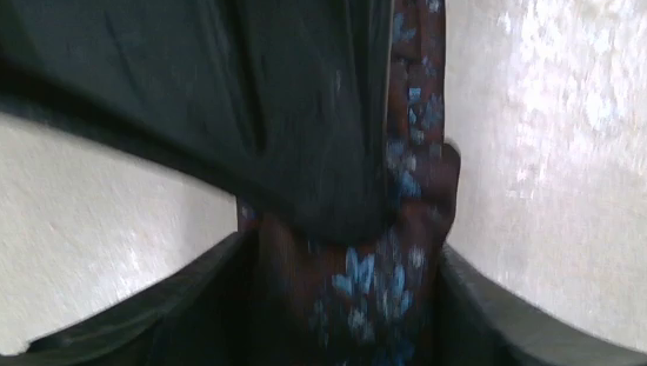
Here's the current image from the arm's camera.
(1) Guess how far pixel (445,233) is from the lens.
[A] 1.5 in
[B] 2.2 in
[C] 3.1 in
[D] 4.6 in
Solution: [D]
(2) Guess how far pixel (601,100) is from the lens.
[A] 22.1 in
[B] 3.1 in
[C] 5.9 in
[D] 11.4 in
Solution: [C]
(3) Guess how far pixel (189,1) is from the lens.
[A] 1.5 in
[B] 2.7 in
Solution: [B]
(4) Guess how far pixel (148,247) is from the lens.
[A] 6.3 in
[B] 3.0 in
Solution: [A]
